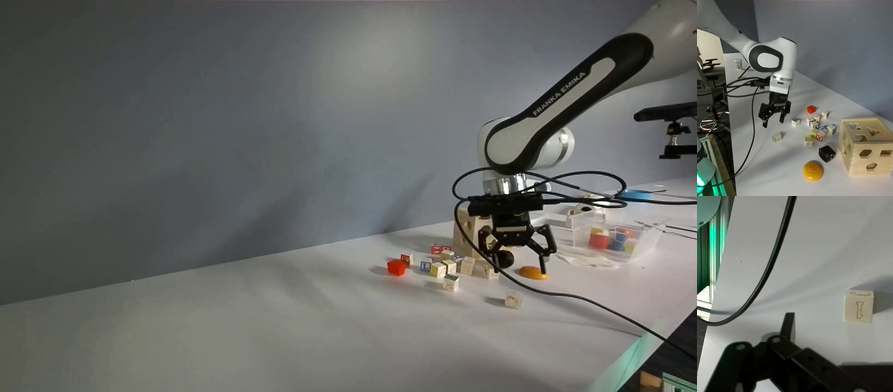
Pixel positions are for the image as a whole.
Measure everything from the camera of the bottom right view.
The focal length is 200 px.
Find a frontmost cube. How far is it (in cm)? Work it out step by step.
Pixel: (858, 308)
Endpoints: (858, 322), (859, 290)
Size in pixels = sqrt((859 - 858)**2 + (322 - 290)**2) = 32 px
Actual size ~ 3.6 cm
Depth = focal length * actual size / size in pixels = 200 * 3.6 / 32 = 22.5 cm
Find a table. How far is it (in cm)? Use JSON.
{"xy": [826, 226], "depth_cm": 23.0}
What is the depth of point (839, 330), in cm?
26.1
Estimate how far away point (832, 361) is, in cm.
27.6
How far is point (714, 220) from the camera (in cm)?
36.5
